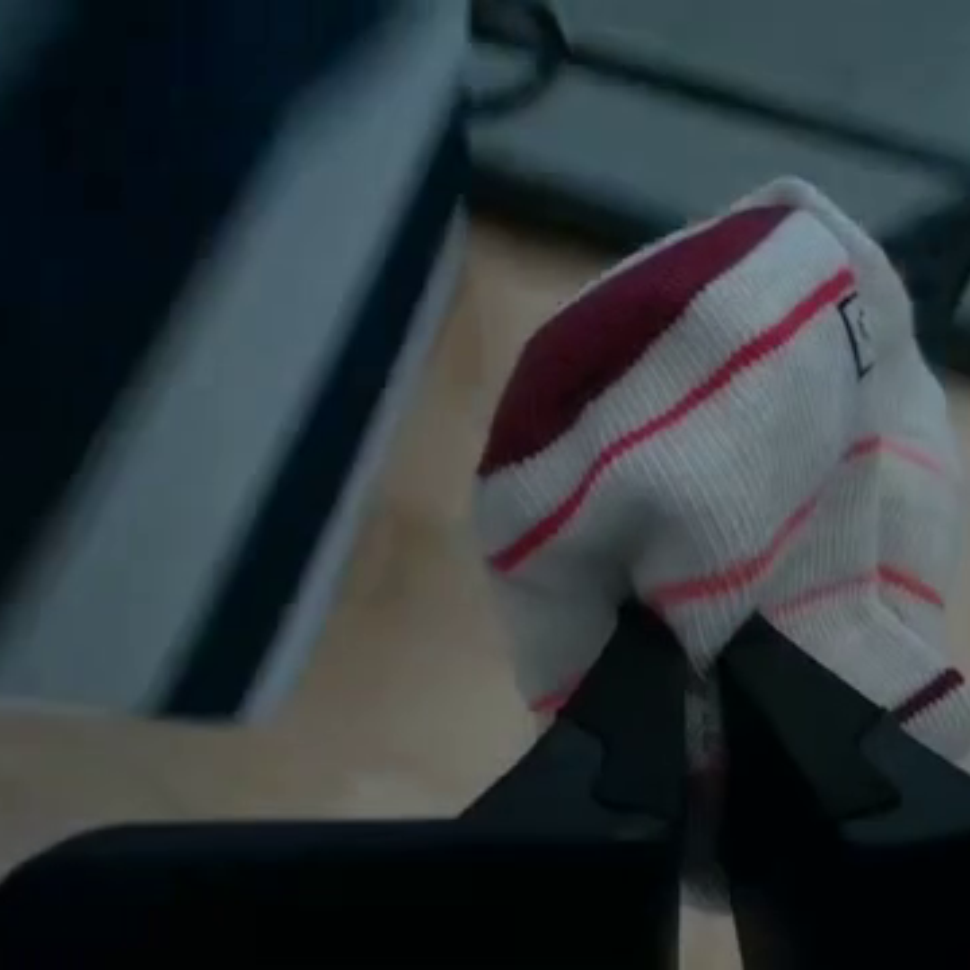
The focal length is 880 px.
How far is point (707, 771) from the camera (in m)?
0.089
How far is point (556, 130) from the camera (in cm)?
36.1
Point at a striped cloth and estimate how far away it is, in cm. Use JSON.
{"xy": [718, 459], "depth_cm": 8.9}
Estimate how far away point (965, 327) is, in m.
0.334
